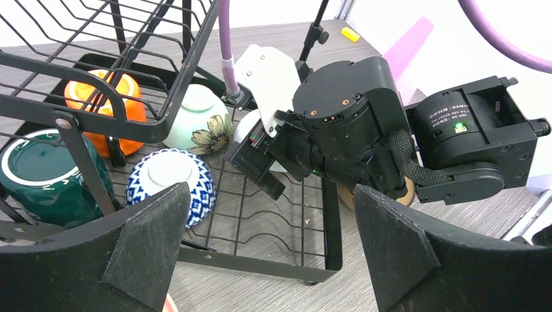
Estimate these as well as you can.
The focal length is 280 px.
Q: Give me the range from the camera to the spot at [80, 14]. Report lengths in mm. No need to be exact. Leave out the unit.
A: 525
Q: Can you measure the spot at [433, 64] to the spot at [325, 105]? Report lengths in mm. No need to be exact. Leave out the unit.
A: 684
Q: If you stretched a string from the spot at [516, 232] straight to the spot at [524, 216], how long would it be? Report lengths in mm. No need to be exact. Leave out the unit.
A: 58
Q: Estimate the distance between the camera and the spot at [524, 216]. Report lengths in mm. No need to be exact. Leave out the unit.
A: 553
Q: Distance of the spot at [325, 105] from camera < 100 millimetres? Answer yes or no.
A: no
